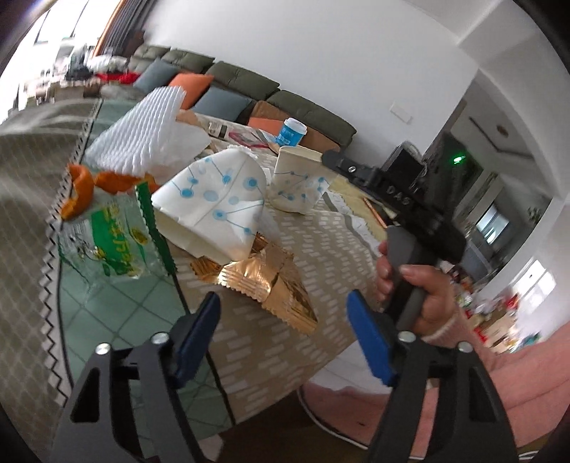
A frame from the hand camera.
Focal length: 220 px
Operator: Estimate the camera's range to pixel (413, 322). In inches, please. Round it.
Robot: 6 in from the camera.
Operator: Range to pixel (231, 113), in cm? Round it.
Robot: 129 cm.
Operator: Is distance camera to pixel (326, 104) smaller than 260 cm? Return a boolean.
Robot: true
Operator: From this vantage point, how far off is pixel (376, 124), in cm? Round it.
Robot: About 143 cm from the camera.
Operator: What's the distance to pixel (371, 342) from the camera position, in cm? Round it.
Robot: Looks like 8 cm.
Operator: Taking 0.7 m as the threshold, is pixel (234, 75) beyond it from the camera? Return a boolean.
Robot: true
